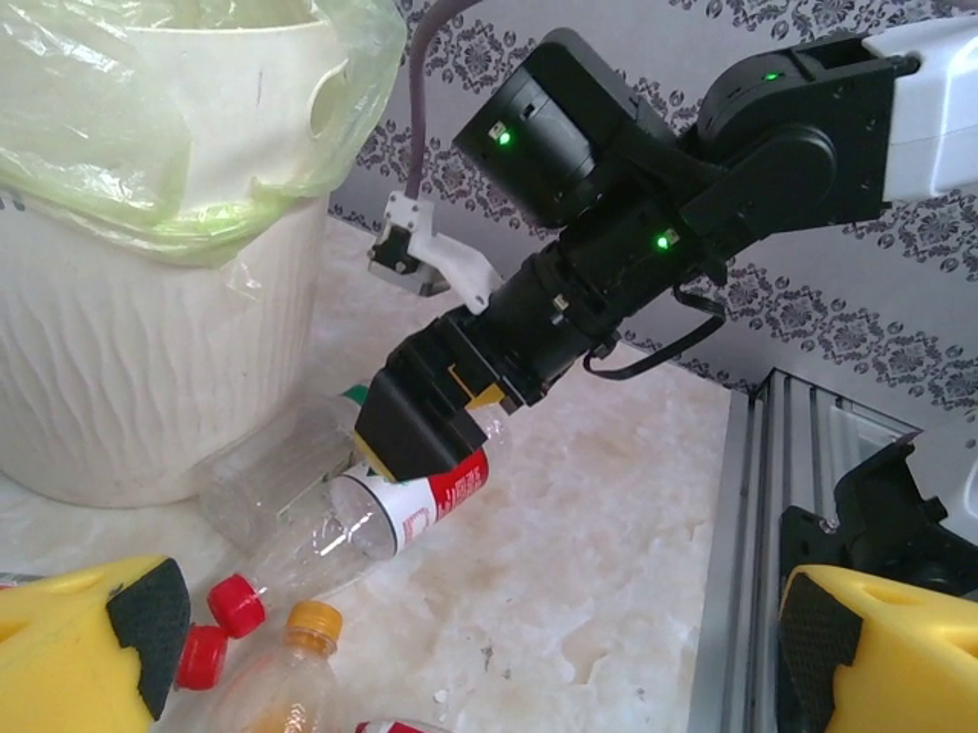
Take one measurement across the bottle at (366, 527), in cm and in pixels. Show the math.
True size: about 6.0 cm
Opposite edges: (336, 479), (385, 558)
Size in pixels = sqrt((385 - 336)^2 + (558 - 479)^2) = 93 px
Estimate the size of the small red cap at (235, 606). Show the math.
True size: about 3.1 cm
Opposite edges: (219, 582), (252, 630)
Size in pixels = sqrt((252 - 219)^2 + (630 - 582)^2) = 58 px
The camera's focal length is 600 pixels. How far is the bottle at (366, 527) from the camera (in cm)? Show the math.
Distance from the camera = focal length * true size / size in pixels = 600 * 6.0 / 93 = 38.7 cm
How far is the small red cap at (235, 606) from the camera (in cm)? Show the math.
Distance from the camera = focal length * true size / size in pixels = 600 * 3.1 / 58 = 32.1 cm
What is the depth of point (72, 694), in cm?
7.0
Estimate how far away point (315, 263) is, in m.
0.376
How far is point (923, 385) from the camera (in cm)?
62.3
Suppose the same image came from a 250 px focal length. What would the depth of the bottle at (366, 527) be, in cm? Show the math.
Distance from the camera = focal length * true size / size in pixels = 250 * 6.0 / 93 = 16.1 cm
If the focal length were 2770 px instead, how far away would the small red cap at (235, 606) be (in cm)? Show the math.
Distance from the camera = focal length * true size / size in pixels = 2770 * 3.1 / 58 = 148.1 cm
